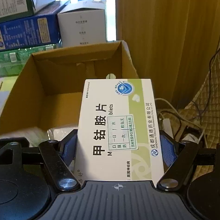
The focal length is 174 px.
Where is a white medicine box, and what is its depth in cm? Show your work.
Pixel: (118, 128)
Edges: (77, 131), (159, 132)
Span in pixels = √((159 - 77)² + (132 - 131)²) = 82 px
Actual span ≈ 6.4 cm
Depth = focal length · actual span / span in pixels = 174 · 6.4 / 82 = 13.6 cm
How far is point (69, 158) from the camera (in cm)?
10.4
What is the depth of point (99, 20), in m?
0.45
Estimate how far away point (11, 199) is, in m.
0.04
